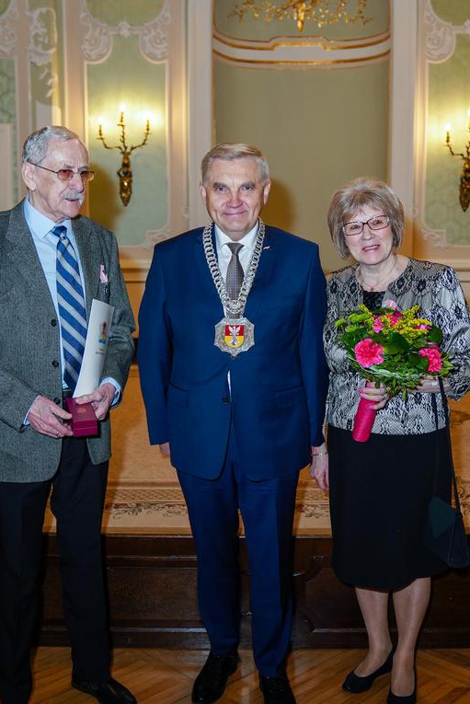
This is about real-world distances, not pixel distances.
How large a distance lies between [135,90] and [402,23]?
235cm

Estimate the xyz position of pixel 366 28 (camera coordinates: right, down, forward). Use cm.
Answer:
(127, -312, 783)

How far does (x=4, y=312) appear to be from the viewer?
2.15 metres

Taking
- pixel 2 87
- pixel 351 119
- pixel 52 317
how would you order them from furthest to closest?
pixel 351 119 → pixel 2 87 → pixel 52 317

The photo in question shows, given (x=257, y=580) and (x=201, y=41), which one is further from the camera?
(x=201, y=41)

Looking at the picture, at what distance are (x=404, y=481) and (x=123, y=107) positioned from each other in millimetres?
5452

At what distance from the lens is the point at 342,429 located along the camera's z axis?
7.78 ft

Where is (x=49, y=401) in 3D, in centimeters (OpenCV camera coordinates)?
(-49, 13, 212)

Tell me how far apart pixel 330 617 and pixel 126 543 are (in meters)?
0.77

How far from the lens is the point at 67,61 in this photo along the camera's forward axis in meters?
6.90

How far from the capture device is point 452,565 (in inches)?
89.3

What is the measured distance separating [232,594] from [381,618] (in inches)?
18.6

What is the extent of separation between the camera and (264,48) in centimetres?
800

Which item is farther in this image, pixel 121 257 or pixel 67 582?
pixel 121 257

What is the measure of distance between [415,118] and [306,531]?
497 cm

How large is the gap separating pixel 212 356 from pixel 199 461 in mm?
303

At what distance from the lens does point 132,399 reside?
5750mm

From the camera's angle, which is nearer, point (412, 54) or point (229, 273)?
point (229, 273)

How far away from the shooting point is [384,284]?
7.67 feet

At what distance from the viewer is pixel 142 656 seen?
282cm

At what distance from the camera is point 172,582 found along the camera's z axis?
292 centimetres

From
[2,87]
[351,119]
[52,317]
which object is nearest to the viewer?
[52,317]

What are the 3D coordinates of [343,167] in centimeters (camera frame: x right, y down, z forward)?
(110, -187, 825)
